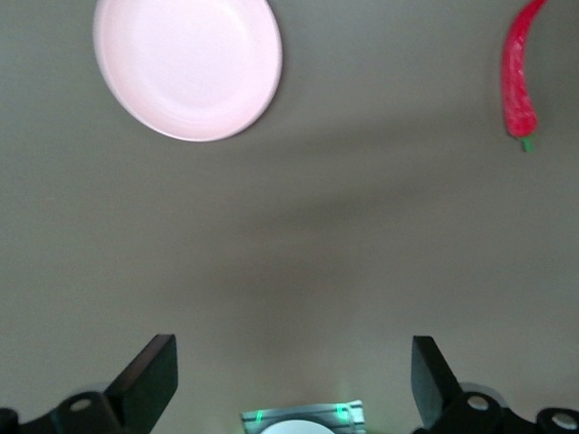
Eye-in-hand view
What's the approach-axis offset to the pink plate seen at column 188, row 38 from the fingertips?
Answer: Around 297 mm
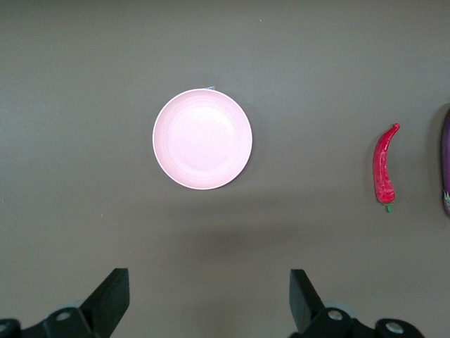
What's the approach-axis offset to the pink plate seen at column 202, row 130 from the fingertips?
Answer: Around 403 mm
